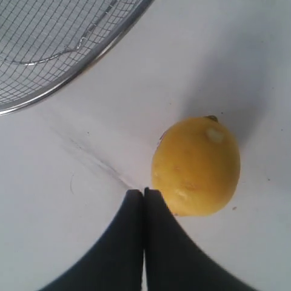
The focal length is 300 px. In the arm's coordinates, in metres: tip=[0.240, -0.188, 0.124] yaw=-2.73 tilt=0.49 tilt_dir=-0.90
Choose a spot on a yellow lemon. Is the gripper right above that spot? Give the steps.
Yellow lemon: at (196, 165)
Spot straight below the gripper: (160, 189)
Offset right in the image ~ 0.025 m
Offset up in the image ~ 0.019 m
Image right, in the arm's axes = (cos(yaw), sin(yaw)) = (cos(-2.73), sin(-2.73)) = (-0.916, -0.400)
Image up, in the arm's axes = (-sin(yaw), cos(yaw)) = (0.400, -0.916)
Move = offset right * image right + offset up * image up = 0.025 * (-0.916, -0.400) + 0.019 * (0.400, -0.916) = (-0.015, -0.027) m
Goal = tip + move = (0.240, -0.188) + (-0.015, -0.027) = (0.225, -0.215) m
Length of the move = sqrt((-0.015)**2 + (-0.027)**2) = 0.031 m
Lined up (within 0.02 m)? 0.031 >= 0.02, so no
